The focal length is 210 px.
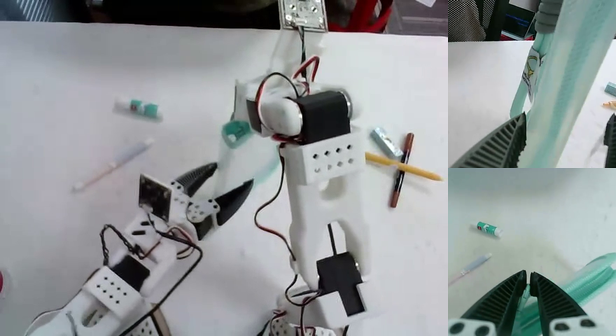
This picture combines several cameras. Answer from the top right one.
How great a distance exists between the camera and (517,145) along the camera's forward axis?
0.362ft

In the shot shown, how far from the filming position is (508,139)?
10.3 cm

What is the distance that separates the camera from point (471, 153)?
0.091 meters

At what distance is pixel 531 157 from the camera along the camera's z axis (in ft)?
0.431

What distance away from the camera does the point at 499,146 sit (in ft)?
0.319

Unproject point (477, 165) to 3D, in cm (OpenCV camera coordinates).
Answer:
(-2.3, 3.4, 8.7)

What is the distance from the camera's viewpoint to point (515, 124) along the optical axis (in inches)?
4.53

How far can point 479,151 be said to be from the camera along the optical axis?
92 millimetres

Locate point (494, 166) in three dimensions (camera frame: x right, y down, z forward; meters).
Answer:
(-0.016, 0.035, 0.090)

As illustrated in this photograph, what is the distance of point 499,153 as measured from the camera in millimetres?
96

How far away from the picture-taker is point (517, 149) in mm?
109
